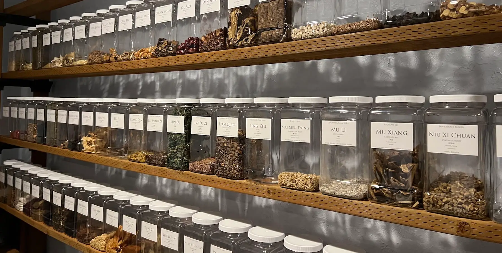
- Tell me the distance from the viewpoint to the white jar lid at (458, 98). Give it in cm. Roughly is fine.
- about 84 cm
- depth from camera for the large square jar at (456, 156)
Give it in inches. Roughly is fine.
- about 33 in
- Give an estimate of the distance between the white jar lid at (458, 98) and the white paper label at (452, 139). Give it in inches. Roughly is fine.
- about 3 in
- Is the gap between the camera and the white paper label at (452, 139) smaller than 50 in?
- yes
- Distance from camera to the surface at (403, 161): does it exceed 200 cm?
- no
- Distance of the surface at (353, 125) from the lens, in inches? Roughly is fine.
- about 37 in
